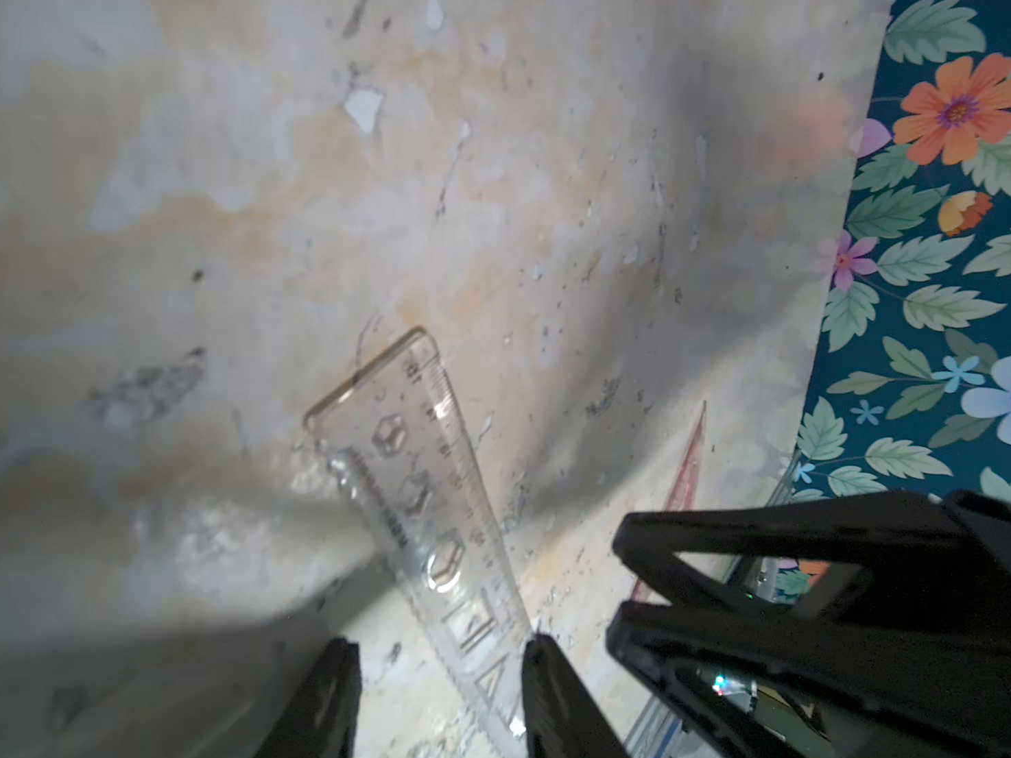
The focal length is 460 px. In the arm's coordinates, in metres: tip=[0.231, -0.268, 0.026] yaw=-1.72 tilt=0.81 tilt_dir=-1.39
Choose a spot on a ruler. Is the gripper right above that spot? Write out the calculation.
Ruler: at (389, 424)
Going straight down, the gripper lands at: (447, 657)
Offset right in the picture ≈ -0.001 m
Offset up in the picture ≈ 0.043 m
Picture right, in the arm's axes = (cos(yaw), sin(yaw)) = (cos(-1.72), sin(-1.72)) = (-0.149, -0.989)
Picture up, in the arm's axes = (-sin(yaw), cos(yaw)) = (0.989, -0.149)
Move = offset right × picture right + offset up × picture up = -0.001 × (-0.149, -0.989) + 0.043 × (0.989, -0.149) = (0.043, -0.005) m
Target = tip + move = (0.231, -0.268) + (0.043, -0.005) = (0.274, -0.273) m
Distance to move = √(0.043² + (-0.005)²) = 0.043 m
Lined up (within 0.02 m)? 0.043 ≥ 0.02, so no
